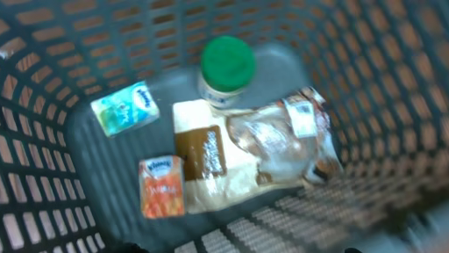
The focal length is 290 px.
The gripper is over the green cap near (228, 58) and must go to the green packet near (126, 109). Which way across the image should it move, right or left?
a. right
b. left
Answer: b. left
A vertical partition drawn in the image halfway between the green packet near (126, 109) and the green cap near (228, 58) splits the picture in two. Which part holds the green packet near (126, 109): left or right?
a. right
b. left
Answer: b. left
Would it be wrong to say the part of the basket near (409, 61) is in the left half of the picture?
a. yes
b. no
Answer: a. yes
